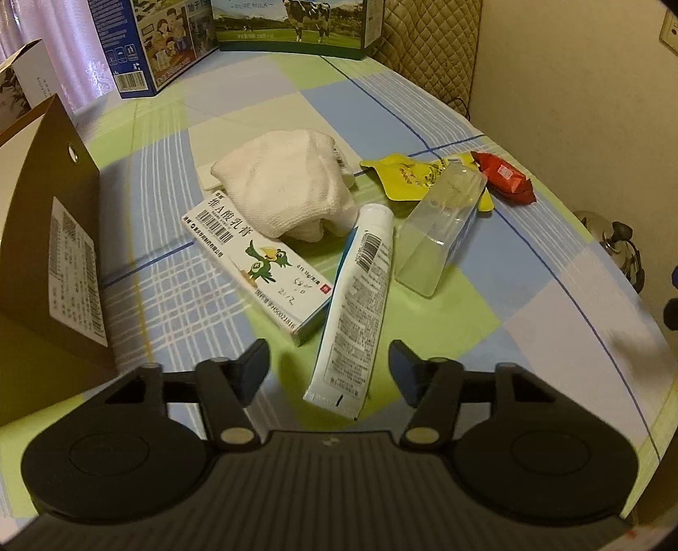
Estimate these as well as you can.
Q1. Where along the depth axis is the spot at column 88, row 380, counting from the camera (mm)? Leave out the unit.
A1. 159

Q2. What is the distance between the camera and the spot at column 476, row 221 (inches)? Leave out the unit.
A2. 9.7

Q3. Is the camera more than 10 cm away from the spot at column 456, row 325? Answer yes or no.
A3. yes

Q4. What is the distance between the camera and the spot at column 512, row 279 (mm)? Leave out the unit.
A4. 215

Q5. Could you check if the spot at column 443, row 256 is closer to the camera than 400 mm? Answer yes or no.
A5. yes

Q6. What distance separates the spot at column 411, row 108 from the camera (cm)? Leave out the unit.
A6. 33.7

